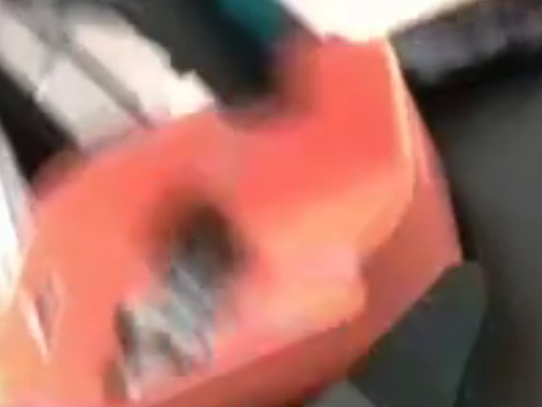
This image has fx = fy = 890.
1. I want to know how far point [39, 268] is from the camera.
About 459 mm from the camera.
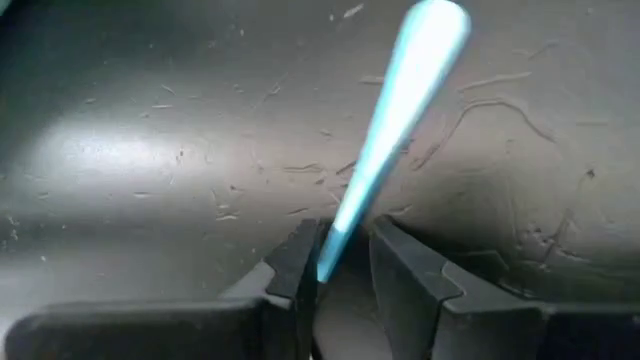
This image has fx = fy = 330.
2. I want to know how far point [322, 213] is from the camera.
About 107 mm from the camera.
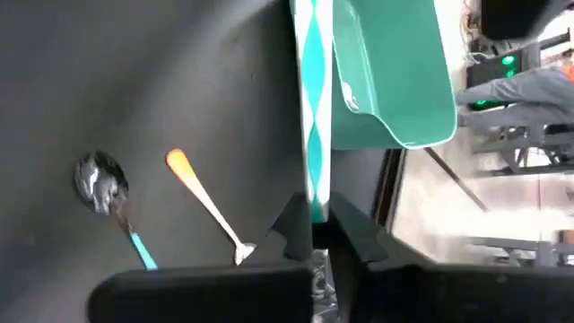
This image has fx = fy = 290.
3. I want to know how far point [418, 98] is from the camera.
About 438 mm from the camera.
